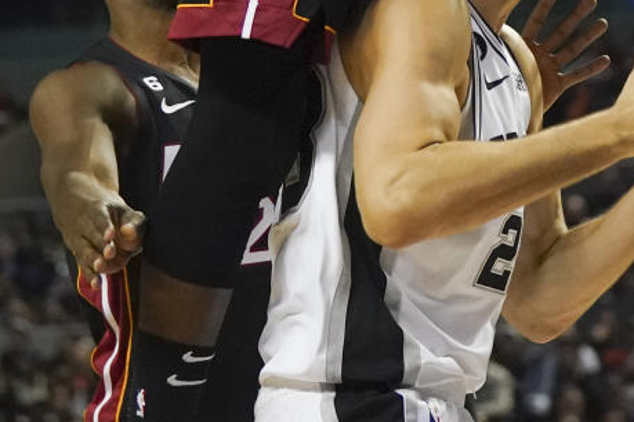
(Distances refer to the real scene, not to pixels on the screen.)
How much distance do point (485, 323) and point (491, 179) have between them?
1.45 ft

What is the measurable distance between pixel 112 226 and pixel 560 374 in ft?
33.6

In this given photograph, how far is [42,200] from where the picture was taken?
2158 cm

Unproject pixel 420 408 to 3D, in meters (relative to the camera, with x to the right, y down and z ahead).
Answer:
(0.16, 0.31, 3.08)

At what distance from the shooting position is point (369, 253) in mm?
3125

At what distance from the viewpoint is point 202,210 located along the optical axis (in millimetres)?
3286

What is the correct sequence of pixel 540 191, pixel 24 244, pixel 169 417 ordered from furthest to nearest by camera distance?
pixel 24 244, pixel 169 417, pixel 540 191

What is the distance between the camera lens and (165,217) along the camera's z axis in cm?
334

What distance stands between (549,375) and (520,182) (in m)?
10.6

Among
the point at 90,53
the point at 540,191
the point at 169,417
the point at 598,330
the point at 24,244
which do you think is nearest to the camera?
the point at 540,191

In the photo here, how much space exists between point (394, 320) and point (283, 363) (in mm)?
189

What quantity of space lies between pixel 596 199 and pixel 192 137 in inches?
520

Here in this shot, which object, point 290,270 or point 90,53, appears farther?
point 90,53

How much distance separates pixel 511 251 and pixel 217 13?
2.03ft

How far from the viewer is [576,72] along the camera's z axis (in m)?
3.88

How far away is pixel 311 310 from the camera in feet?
10.2

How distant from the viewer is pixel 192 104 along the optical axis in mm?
4127

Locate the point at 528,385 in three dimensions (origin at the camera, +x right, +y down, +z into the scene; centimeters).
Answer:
(144, 119, 1334)

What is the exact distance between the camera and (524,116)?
328 centimetres

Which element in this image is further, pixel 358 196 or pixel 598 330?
pixel 598 330

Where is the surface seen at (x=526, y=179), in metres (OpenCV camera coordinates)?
(0.31, -0.04, 2.83)

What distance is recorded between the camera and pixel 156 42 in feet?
13.7

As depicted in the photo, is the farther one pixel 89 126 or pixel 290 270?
pixel 89 126
